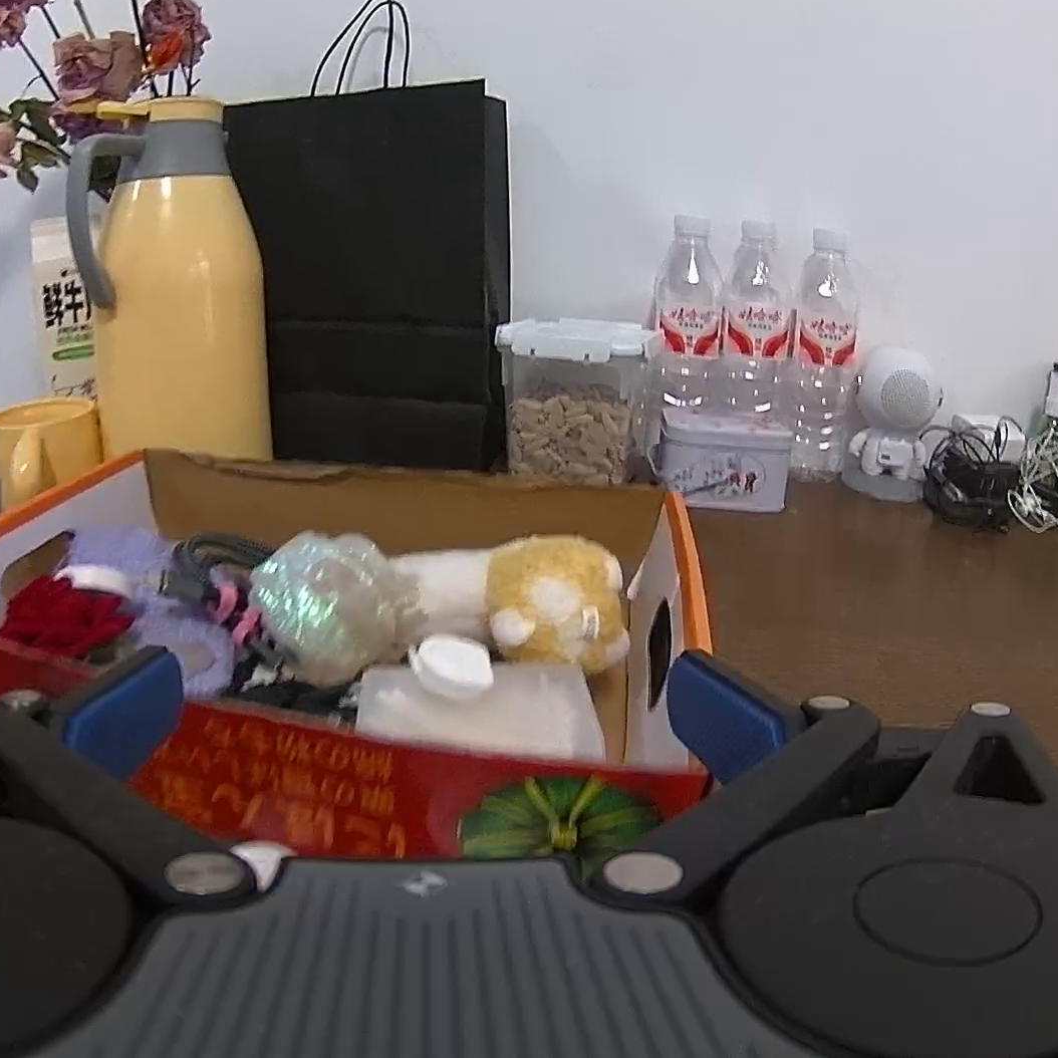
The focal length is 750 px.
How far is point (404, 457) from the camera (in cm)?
63.5
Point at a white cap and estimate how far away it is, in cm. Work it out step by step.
Pixel: (451, 666)
Opposite edges: (412, 668), (491, 668)
Size in the image = 491 − 412 = 79 px
Actual size ≈ 2.8 cm
Distance = focal length × actual size ÷ size in the image = 750 × 2.8 ÷ 79 = 26.6 cm
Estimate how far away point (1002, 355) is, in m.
0.57
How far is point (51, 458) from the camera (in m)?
0.51
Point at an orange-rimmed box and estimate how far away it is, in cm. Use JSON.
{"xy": [439, 507], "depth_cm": 41.8}
